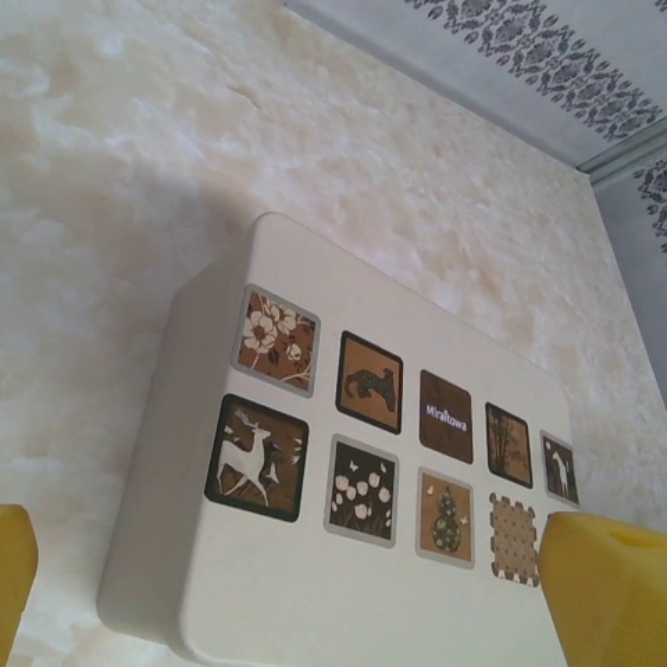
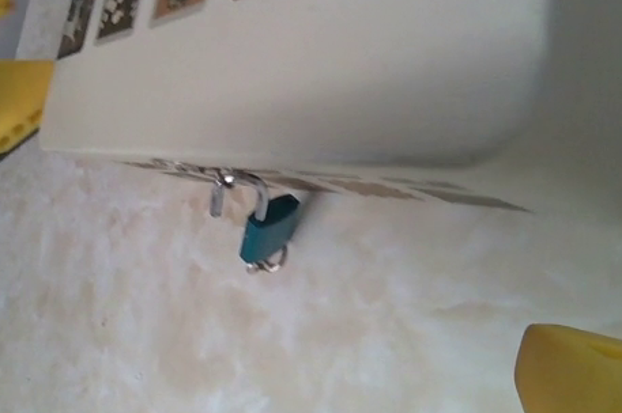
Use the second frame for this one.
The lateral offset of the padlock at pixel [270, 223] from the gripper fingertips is 0.008 m right.
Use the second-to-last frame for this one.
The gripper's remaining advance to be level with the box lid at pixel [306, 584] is 0.067 m.
